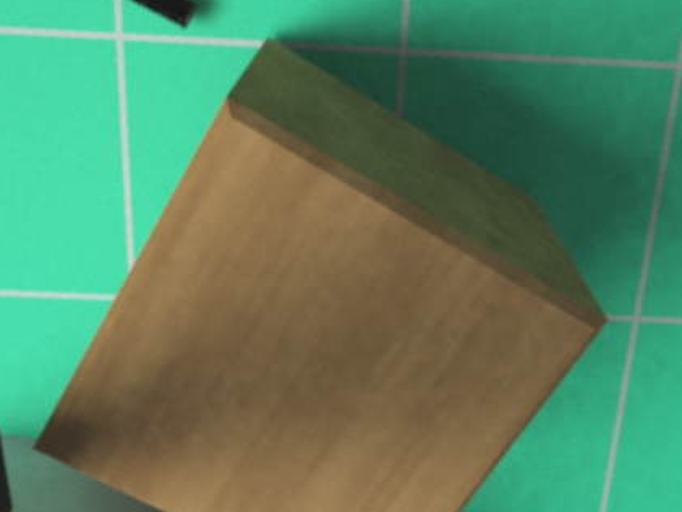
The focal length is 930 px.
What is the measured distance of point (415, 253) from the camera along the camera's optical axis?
112mm

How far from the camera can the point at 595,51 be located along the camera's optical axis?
6.16 inches

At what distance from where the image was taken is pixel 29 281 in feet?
0.568

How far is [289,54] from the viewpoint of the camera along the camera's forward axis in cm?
15.2

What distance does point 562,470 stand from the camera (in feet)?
0.609

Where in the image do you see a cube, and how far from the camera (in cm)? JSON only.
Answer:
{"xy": [324, 336], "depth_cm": 11.6}

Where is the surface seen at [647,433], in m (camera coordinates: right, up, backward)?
(0.061, -0.036, -0.182)

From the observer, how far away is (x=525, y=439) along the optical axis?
0.183m

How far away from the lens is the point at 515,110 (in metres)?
0.160

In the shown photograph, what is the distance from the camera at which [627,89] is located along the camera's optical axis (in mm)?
159
